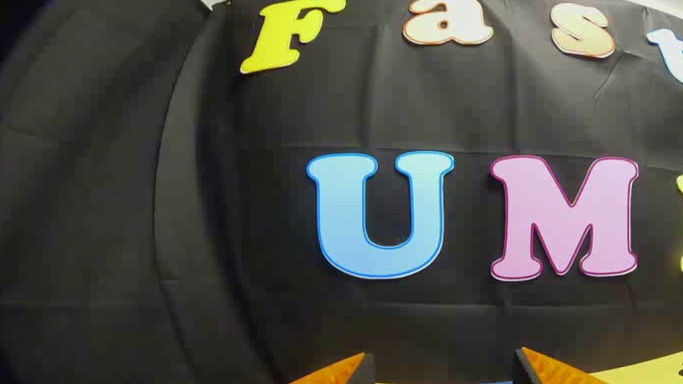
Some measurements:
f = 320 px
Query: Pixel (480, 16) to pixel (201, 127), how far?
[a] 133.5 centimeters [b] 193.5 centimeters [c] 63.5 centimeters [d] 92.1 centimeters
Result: [d]
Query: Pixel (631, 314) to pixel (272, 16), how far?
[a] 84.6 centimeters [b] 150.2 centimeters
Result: [b]
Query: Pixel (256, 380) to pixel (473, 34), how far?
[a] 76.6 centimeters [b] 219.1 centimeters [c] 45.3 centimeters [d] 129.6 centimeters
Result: [d]
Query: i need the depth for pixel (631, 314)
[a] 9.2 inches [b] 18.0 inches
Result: [b]
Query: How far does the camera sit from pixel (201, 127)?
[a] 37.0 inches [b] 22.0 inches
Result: [a]
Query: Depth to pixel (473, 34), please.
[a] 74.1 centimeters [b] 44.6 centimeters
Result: [a]
